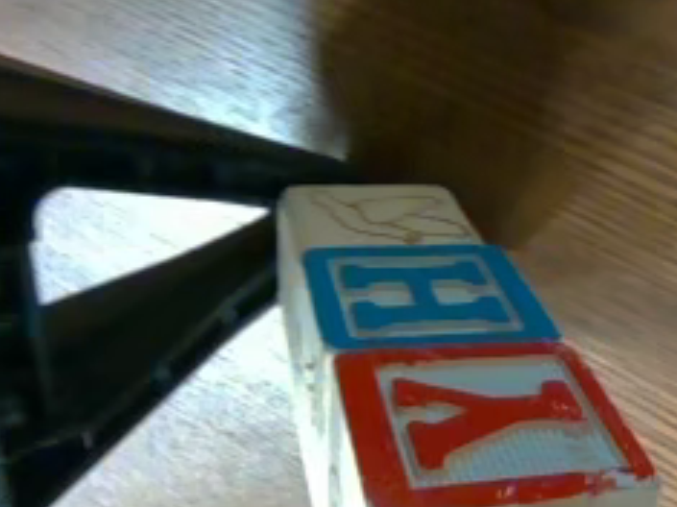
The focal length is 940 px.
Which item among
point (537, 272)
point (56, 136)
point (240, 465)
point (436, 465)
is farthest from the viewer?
point (240, 465)

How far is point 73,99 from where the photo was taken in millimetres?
145

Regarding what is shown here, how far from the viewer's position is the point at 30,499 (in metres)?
0.149

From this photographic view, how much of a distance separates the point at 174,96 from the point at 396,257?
0.094 meters

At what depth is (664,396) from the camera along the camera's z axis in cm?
15.4

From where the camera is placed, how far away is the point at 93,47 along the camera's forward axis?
22.7 cm

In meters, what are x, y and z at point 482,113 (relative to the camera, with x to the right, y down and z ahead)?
(0.025, -0.024, 0.162)

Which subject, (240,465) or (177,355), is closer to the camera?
(177,355)

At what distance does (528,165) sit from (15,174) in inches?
3.04

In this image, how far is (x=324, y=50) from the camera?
182 millimetres

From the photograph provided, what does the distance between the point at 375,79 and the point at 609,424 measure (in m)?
0.093

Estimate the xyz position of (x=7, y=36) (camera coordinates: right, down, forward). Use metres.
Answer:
(-0.076, -0.051, 0.247)

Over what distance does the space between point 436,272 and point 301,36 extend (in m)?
0.070

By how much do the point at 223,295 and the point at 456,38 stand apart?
0.060 m

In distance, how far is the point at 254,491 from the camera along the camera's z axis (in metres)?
0.244

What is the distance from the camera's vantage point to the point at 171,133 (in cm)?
15.1

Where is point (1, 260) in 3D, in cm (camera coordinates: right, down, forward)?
(-4.4, 0.1, 13.9)

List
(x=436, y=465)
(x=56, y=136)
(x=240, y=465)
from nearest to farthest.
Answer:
(x=436, y=465)
(x=56, y=136)
(x=240, y=465)

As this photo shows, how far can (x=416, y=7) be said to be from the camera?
0.539 ft

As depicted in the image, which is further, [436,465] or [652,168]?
[652,168]

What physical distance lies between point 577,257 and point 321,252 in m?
0.047

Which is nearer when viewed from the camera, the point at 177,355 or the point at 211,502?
the point at 177,355

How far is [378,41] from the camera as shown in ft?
0.566
